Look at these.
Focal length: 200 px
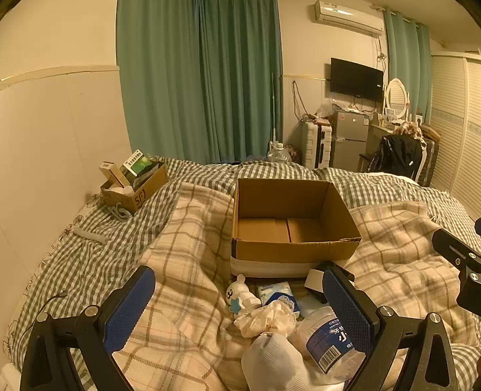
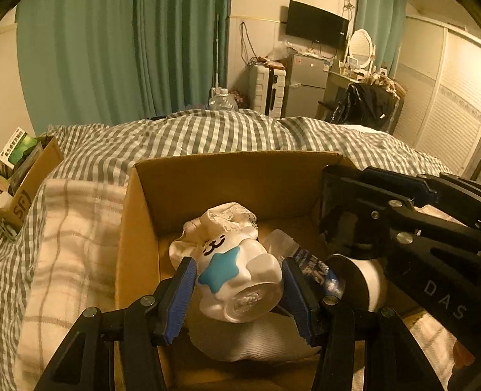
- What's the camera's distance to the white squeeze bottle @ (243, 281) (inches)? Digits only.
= 3.7
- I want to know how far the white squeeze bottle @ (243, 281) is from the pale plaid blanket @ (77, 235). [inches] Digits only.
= 7.3
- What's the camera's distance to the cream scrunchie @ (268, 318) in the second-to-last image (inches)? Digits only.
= 8.7
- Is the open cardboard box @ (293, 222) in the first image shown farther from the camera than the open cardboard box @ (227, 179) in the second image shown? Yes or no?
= Yes.
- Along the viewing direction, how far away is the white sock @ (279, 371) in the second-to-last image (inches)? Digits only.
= 5.6
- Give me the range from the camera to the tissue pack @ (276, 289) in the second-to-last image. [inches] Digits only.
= 11.8
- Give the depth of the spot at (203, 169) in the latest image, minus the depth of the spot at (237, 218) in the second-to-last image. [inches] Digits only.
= -7.4
